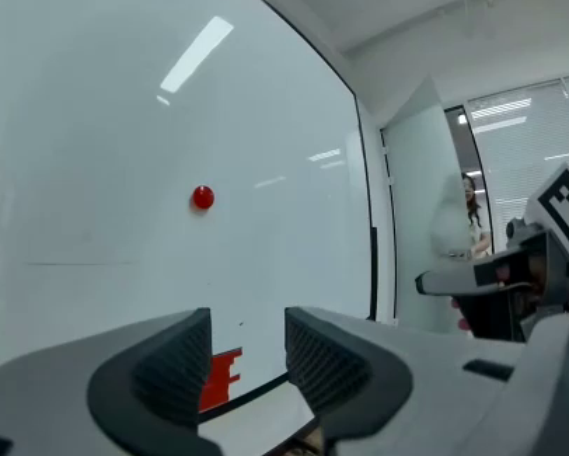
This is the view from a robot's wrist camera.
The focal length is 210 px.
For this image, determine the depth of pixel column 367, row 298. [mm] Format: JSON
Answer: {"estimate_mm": 694}
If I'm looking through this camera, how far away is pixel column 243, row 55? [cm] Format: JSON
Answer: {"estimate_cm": 32.8}
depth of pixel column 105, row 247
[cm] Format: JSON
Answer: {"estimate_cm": 16.8}
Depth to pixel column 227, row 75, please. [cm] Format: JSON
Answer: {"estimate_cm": 29.8}
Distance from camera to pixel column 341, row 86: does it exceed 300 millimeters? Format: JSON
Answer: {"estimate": true}
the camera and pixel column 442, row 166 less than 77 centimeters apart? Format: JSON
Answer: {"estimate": false}
